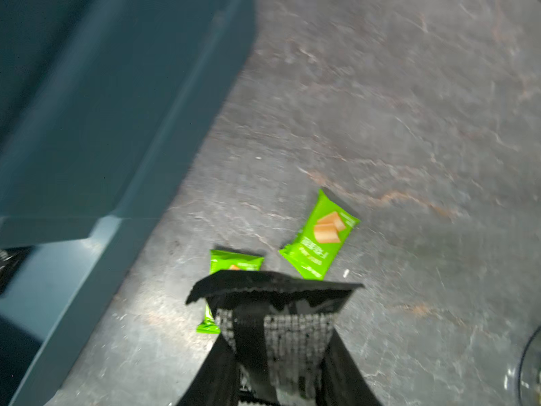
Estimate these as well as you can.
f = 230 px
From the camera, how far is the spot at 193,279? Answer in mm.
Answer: 228 millimeters, roughly.
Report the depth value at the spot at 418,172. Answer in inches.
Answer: About 9.5 inches.
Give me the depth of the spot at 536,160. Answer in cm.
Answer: Roughly 24.6 centimeters from the viewpoint.
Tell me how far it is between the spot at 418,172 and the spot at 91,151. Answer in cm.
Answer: Best guess: 28.1 centimeters.
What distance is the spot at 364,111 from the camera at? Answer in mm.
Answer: About 245 millimeters.
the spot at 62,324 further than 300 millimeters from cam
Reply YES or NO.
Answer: NO.
